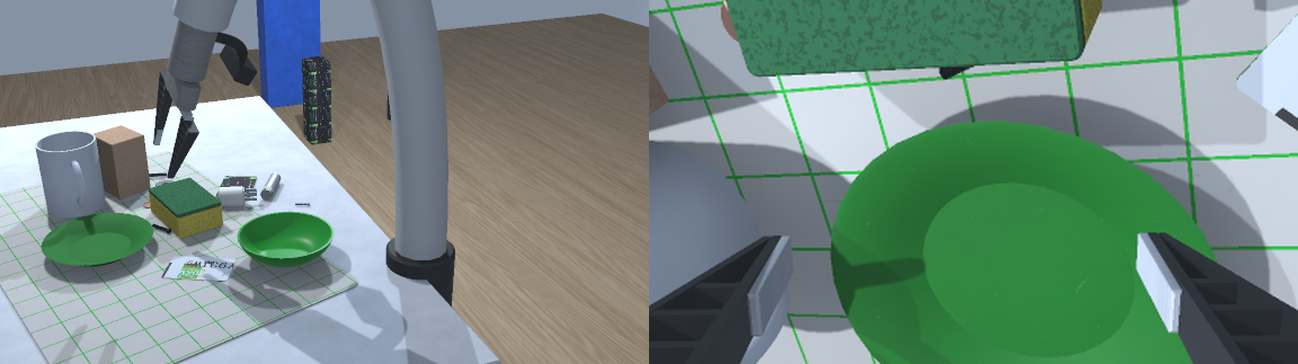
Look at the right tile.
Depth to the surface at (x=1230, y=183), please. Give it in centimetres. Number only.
26.1
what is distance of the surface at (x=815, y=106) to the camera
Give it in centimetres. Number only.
29.2
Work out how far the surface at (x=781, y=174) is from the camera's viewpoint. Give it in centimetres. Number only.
31.4
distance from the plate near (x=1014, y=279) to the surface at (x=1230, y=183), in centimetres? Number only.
8.9
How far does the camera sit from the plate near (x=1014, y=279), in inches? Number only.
11.9
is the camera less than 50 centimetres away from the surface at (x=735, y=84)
Yes
